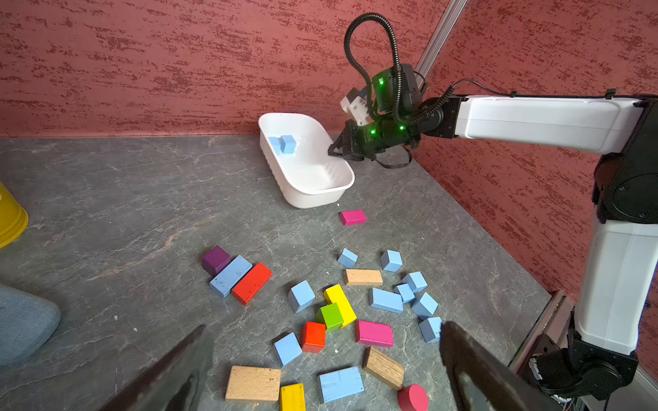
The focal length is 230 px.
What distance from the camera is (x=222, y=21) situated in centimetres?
45.1

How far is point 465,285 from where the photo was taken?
534 mm

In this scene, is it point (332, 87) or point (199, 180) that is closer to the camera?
point (199, 180)

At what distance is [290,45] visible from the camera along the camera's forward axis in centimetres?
54.8

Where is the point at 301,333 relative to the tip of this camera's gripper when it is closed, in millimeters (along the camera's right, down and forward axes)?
(-37, 132, 252)

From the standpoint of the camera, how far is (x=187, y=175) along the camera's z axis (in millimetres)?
478

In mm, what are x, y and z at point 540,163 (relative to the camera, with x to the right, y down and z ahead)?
(582, -101, 625)

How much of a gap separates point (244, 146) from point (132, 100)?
23.2 cm

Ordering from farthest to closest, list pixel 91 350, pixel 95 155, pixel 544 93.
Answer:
1. pixel 544 93
2. pixel 95 155
3. pixel 91 350

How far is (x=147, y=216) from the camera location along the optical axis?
392mm

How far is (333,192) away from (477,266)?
1.412ft

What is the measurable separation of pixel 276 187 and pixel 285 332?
0.962 ft

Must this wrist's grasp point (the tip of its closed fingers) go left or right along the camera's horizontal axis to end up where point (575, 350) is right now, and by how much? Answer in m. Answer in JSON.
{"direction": "right", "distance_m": 0.380}

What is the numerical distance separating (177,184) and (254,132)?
27.8 centimetres

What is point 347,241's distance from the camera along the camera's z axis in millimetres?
502

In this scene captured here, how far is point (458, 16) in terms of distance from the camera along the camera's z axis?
0.720m

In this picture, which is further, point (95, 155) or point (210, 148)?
point (210, 148)

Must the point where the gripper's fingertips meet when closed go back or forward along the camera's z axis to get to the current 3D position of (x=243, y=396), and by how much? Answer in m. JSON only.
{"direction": "forward", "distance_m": 0.167}

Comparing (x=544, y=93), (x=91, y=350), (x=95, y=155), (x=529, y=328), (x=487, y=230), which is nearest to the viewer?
(x=91, y=350)

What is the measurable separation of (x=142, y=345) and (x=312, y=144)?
49.0 centimetres

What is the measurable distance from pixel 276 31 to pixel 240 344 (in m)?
0.572

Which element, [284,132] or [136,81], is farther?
[284,132]

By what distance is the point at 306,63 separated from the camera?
0.598 meters

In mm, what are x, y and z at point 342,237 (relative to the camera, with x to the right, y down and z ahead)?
(35, 70, 506)

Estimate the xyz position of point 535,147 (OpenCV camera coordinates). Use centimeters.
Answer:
(56.9, -14.3, 62.7)

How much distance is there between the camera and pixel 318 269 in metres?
0.435

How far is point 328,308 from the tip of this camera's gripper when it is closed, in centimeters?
28.5
